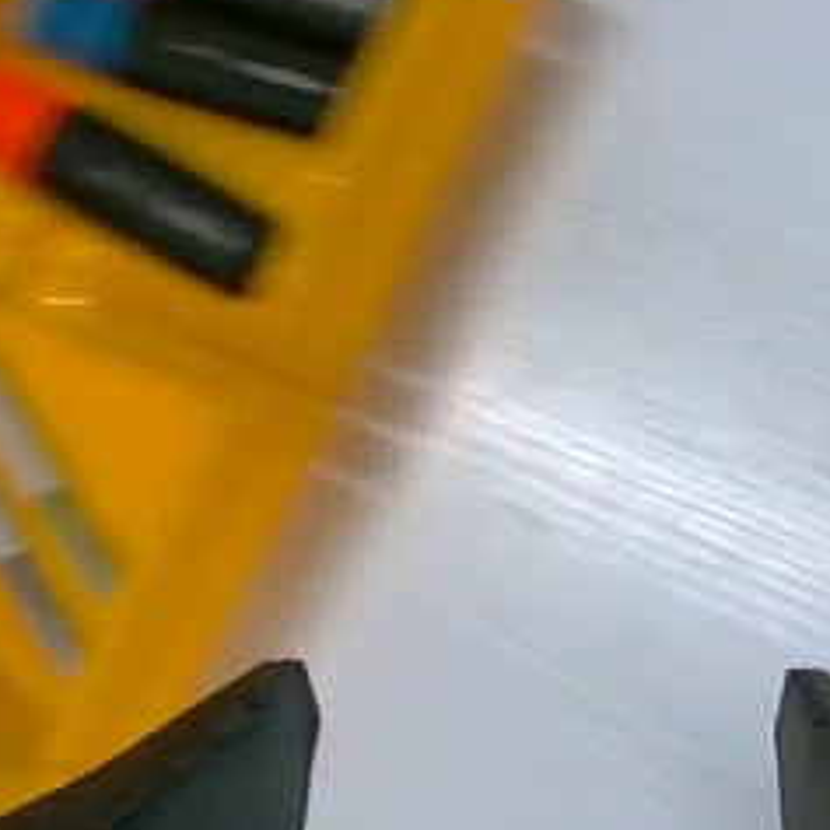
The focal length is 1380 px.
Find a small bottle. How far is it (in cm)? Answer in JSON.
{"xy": [183, 54], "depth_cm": 36.1}
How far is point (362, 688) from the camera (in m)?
0.347
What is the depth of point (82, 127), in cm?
36.5
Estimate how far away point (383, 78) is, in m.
0.316
